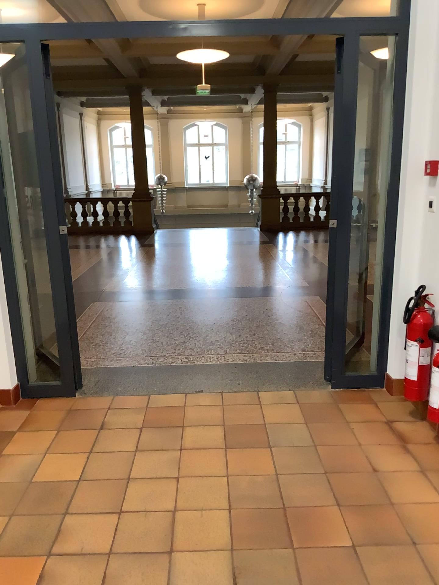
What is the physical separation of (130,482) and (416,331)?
5.75 feet

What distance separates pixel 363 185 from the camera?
3.98 m

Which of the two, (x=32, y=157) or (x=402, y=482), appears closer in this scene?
(x=402, y=482)

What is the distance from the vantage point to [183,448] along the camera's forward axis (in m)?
2.74

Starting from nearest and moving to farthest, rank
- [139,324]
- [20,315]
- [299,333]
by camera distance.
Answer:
[20,315] < [299,333] < [139,324]

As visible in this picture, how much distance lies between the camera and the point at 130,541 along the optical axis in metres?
2.06

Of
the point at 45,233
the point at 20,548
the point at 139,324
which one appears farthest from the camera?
the point at 139,324

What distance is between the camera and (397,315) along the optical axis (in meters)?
3.16

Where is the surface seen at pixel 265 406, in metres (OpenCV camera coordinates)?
(0.31, 0.79, 3.19)

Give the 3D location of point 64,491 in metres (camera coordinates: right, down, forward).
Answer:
(-0.75, 1.00, 2.38)

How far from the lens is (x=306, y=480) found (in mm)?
2430

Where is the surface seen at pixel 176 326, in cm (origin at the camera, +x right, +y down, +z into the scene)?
(-42, 40, 477)

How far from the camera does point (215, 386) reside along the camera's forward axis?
11.5ft

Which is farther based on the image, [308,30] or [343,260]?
[343,260]

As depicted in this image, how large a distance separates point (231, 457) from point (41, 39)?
2.64 m

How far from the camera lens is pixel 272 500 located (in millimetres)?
2287

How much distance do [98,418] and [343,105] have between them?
8.10ft

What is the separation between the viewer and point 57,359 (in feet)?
10.8

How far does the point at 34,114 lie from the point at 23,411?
188cm

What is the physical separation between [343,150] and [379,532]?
7.04ft

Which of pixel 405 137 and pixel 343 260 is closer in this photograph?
pixel 405 137

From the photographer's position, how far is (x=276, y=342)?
4340mm

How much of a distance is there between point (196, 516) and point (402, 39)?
2828 mm
